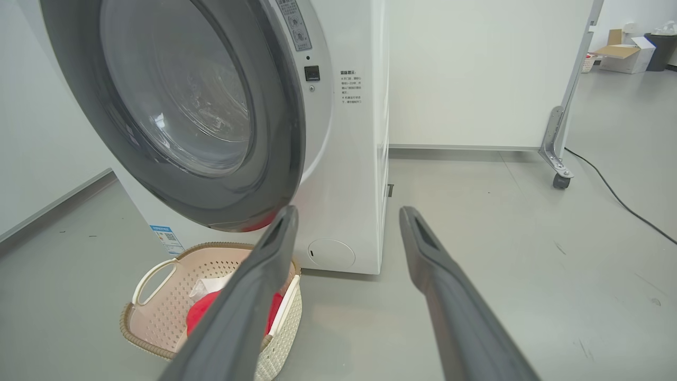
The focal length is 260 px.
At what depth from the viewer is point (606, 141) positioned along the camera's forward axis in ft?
3.39

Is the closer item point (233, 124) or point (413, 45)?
point (233, 124)

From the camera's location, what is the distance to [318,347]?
47.9cm

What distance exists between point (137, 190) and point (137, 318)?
275 mm

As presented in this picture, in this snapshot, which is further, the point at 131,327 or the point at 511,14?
the point at 511,14

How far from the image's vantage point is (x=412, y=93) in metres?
0.89

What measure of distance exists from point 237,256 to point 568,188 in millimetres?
1012

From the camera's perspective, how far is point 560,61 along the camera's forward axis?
0.73 metres

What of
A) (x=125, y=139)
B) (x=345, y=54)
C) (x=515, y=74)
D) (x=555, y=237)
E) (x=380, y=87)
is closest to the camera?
(x=345, y=54)

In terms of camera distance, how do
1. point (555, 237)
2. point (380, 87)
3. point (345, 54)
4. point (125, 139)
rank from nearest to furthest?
point (345, 54) < point (380, 87) < point (125, 139) < point (555, 237)

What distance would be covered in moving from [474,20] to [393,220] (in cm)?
61.9

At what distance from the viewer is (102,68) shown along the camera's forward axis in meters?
0.42

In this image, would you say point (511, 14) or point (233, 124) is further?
point (511, 14)

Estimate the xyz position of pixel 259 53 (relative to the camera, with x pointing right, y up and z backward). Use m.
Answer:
(-0.078, 0.138, -0.266)

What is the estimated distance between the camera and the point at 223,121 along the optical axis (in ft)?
1.54

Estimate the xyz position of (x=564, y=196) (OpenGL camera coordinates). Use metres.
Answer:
(0.713, -0.028, -0.784)

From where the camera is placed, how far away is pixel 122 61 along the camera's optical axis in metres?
0.41

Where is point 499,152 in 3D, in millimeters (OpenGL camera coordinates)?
(673, 144, -1054)

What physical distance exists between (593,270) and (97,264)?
50.44 inches

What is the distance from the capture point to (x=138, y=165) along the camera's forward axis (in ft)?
1.56

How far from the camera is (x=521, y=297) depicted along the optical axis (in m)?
0.53

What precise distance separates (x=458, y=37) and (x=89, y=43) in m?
0.87

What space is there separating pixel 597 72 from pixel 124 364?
3.17 meters
